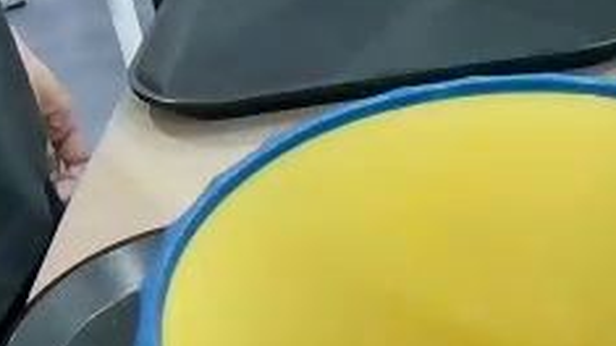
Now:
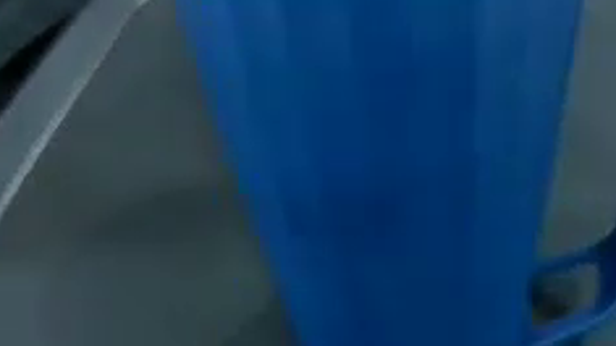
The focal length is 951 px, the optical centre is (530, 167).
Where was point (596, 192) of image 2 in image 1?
out of view
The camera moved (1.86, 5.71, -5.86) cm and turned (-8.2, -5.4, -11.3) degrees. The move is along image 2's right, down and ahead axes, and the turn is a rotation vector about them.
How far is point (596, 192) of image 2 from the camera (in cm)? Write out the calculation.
In image 1: out of view, so can't triangulate
Depth ≈ 26.6 cm
